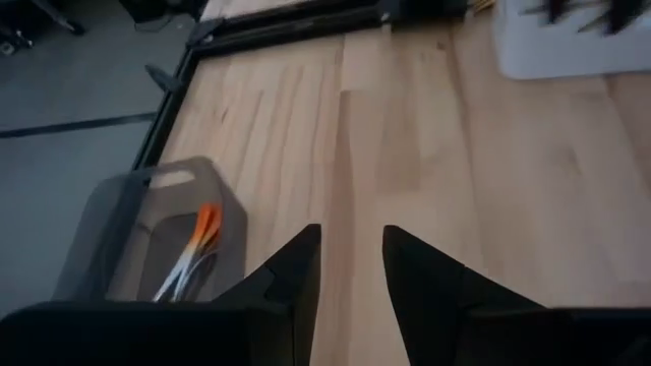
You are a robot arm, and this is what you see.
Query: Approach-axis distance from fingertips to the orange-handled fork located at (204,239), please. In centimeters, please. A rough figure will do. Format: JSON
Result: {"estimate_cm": 20}
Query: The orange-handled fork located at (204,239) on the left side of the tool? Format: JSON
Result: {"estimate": true}
